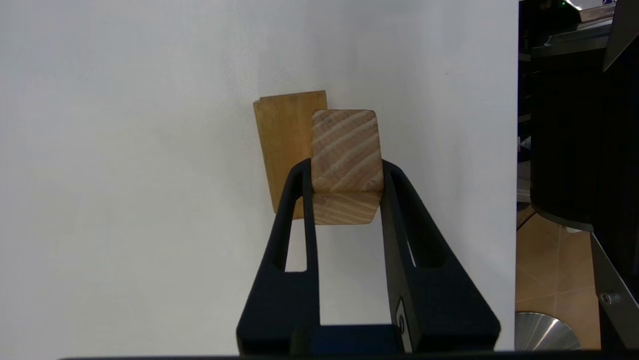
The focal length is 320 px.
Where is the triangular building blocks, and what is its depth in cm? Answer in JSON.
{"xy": [345, 164], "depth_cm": 11.3}
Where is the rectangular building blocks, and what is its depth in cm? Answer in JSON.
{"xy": [287, 145], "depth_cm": 15.7}
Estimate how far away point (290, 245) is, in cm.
20.6
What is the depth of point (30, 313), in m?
0.207
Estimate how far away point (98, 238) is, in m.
0.195
